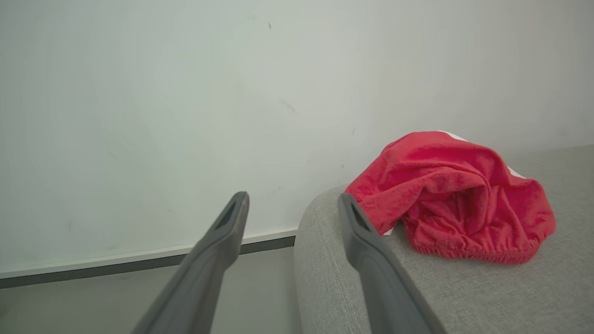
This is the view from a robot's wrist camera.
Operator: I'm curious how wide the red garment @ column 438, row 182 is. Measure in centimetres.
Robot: The red garment @ column 438, row 182 measures 11.2 centimetres across.
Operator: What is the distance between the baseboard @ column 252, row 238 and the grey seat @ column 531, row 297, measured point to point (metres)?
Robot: The vector from the baseboard @ column 252, row 238 to the grey seat @ column 531, row 297 has a length of 0.599 metres.
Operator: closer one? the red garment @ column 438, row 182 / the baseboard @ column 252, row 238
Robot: Between the red garment @ column 438, row 182 and the baseboard @ column 252, row 238, the one closer to the camera is the red garment.
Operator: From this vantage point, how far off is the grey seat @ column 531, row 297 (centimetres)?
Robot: The grey seat @ column 531, row 297 is at a depth of 16.6 centimetres.
